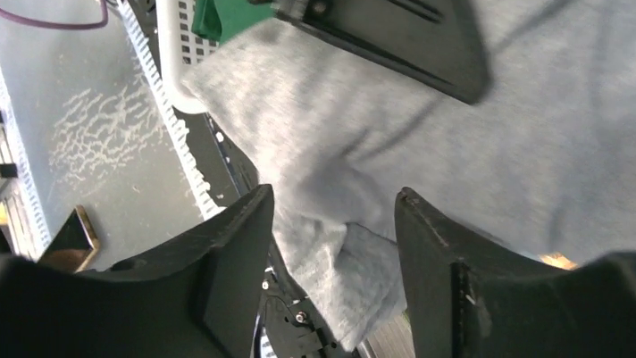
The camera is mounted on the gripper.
### Would shoving the grey garment at pixel 573,166 leftward bring it closer to the middle of the picture?
yes

### Poking the grey garment at pixel 573,166 so it moves toward the image's vertical centre line: right or left side?
right

